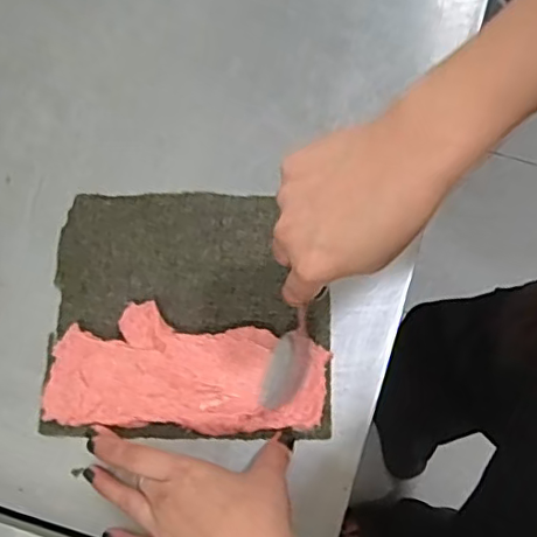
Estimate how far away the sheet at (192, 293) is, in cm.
46.4
